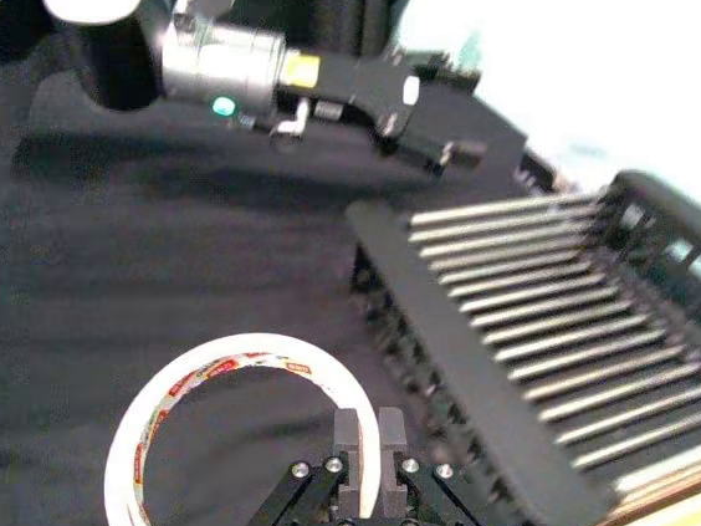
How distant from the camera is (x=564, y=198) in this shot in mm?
377

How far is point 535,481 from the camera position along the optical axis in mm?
179

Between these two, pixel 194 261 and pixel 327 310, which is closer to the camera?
pixel 327 310

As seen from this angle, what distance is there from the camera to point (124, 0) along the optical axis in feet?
1.005

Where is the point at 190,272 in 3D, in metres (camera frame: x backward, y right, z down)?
(-0.382, -0.125, 0.008)

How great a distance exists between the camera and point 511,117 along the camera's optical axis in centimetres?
68.9

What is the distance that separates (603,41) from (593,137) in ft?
0.348

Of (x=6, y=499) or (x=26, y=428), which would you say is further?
(x=26, y=428)

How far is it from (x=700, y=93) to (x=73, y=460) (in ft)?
1.831

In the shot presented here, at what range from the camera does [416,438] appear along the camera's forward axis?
286 millimetres

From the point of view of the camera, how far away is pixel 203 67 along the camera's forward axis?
33.7 centimetres

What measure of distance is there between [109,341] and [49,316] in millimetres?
53

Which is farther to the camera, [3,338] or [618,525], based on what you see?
[3,338]

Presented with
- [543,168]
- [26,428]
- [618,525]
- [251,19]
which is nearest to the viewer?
[618,525]

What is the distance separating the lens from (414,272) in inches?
10.55

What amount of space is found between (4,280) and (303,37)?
851mm

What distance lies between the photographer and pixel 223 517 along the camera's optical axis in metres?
0.243

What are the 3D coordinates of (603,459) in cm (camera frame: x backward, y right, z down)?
(-28.0, 14.7, 11.4)

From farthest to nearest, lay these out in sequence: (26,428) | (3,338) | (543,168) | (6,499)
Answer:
(543,168) → (3,338) → (26,428) → (6,499)

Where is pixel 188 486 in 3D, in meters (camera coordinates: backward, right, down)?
(-0.253, -0.085, 0.118)

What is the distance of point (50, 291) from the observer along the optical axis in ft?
1.166

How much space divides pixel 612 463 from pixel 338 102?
286 millimetres

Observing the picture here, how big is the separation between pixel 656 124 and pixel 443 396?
38.2 centimetres
